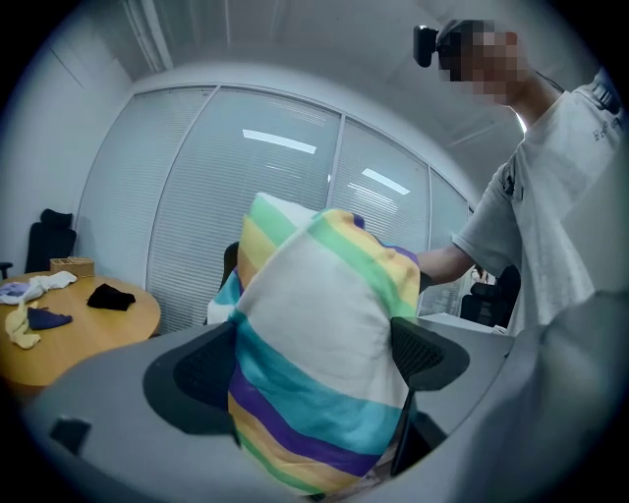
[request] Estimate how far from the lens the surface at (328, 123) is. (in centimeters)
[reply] 96.4 cm
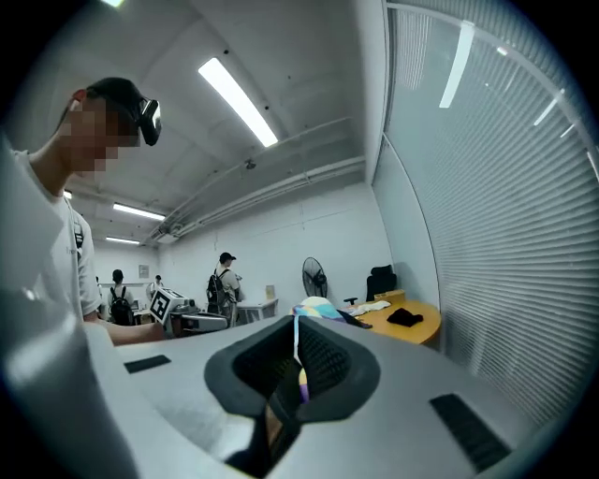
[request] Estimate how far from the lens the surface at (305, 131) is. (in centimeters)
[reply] 161.7 cm
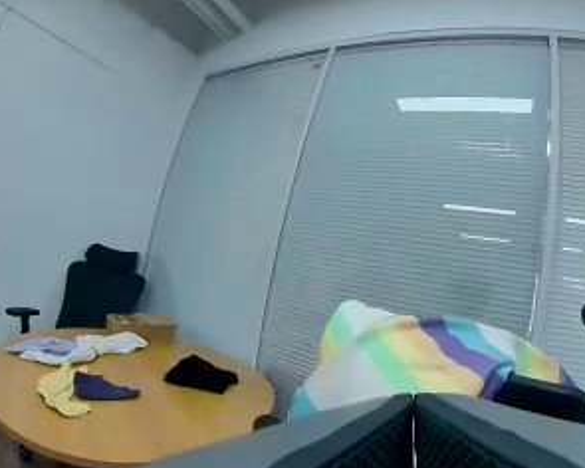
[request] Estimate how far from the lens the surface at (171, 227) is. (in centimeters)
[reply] 191.1 cm
